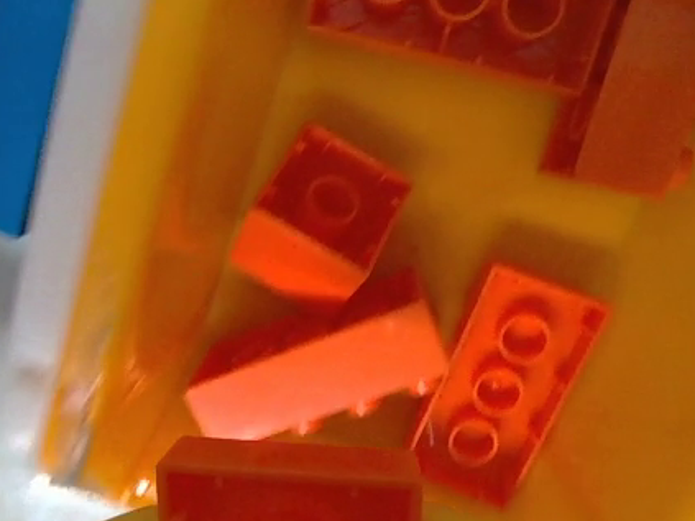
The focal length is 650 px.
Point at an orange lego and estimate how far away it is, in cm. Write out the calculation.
Pixel: (528, 334)
Edges: (453, 486), (553, 284)
Span in pixels = √((553 - 453)² + (486 - 284)²) = 225 px
Physical span ≈ 6.2 cm
Depth = focal length × physical span / span in pixels = 650 × 6.2 / 225 = 17.9 cm
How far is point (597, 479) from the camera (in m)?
0.14
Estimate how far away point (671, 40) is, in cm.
12.8
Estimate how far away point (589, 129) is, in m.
0.14
